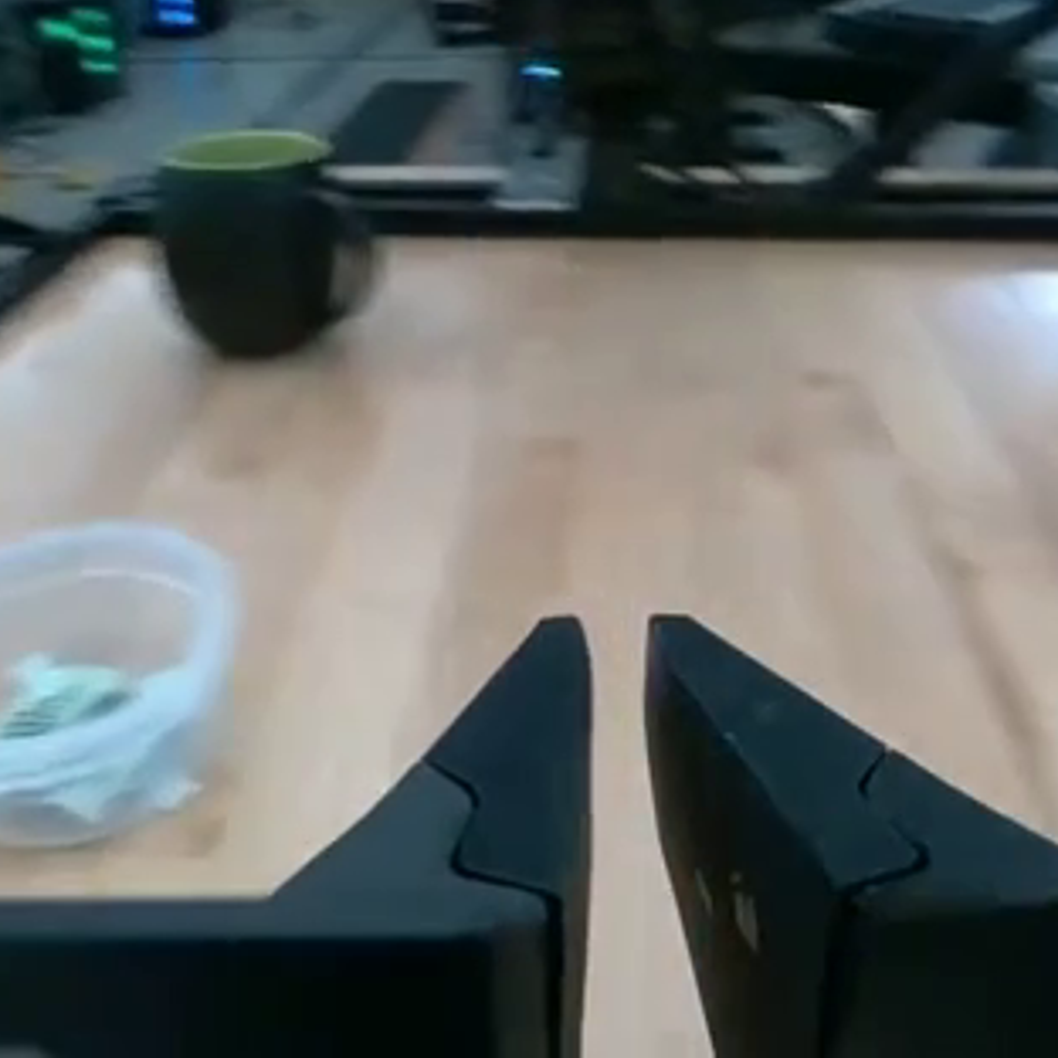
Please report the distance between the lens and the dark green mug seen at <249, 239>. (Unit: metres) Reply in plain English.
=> The dark green mug seen at <249, 239> has a depth from the camera of 0.552 metres.
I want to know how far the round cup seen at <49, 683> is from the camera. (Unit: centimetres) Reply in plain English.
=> The estimated depth of the round cup seen at <49, 683> from the camera is 35.7 centimetres.
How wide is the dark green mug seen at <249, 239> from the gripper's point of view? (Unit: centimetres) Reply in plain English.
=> The span of the dark green mug seen at <249, 239> from edge to edge is 9.7 centimetres.
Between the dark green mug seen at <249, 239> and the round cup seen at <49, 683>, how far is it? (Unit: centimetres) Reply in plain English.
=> The round cup seen at <49, 683> and the dark green mug seen at <249, 239> are 26.8 centimetres apart.
